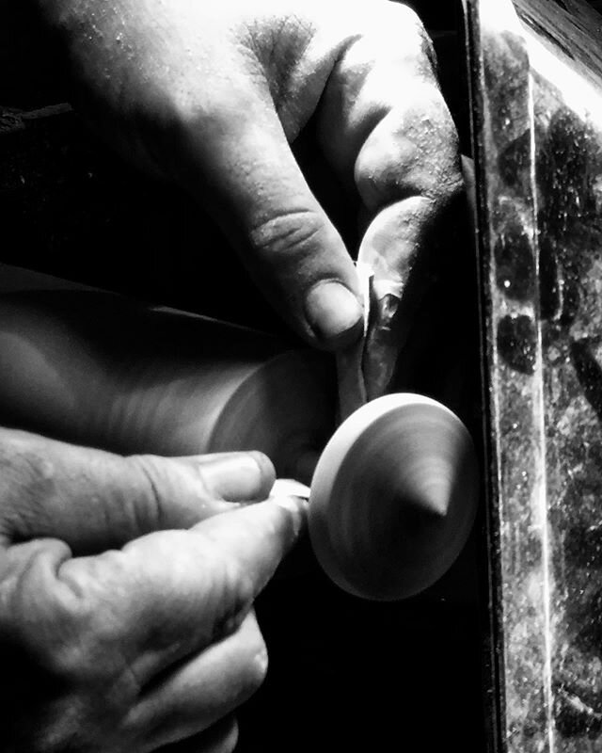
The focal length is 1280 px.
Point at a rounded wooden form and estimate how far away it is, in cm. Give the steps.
Pixel: (394, 497)
Edge pixels: (362, 595), (424, 397)
Span in pixels = sqrt((424 - 362)^2 + (595 - 397)^2) = 207 px
True span ≈ 5.0 cm
Depth = focal length * true span / span in pixels = 1280 * 5.0 / 207 = 30.9 cm
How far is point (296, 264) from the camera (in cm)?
32.4
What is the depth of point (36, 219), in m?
0.408
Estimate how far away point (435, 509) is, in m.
0.307
